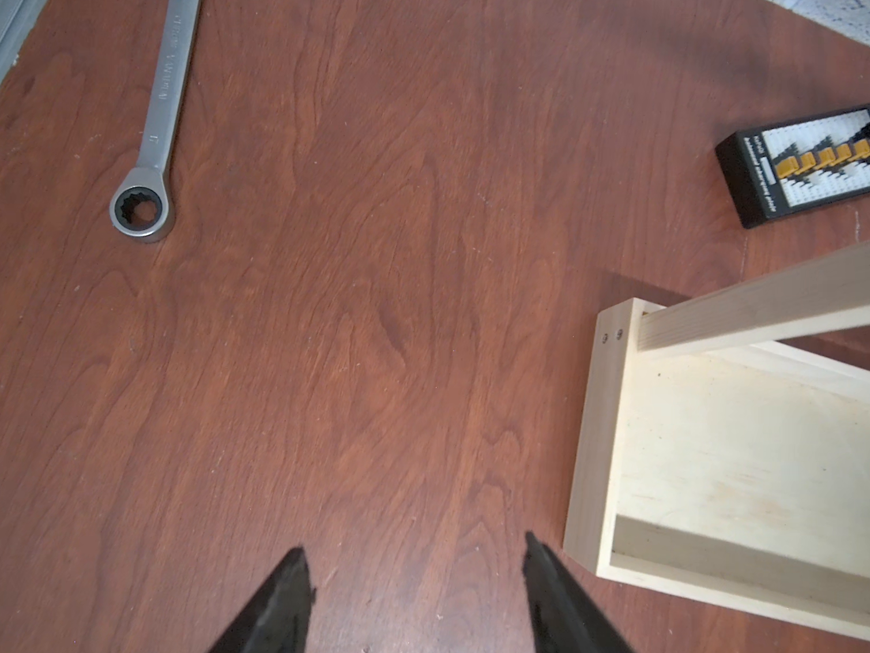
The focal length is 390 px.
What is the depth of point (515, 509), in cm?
24.6
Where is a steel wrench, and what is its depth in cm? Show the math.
Position in the image: (144, 182)
Opposite edges: (138, 239), (164, 25)
Size in the image = sqrt((164 - 138)^2 + (239 - 25)^2) = 216 px
True size: about 14.0 cm
Distance = focal length * true size / size in the image = 390 * 14.0 / 216 = 25.3 cm
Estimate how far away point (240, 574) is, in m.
0.220
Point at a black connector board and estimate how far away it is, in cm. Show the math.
Position in the image: (797, 165)
Opposite edges: (800, 118), (825, 204)
Size in the image = sqrt((825 - 800)^2 + (204 - 118)^2) = 90 px
True size: about 6.7 cm
Distance = focal length * true size / size in the image = 390 * 6.7 / 90 = 29.0 cm
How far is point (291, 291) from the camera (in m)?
0.248
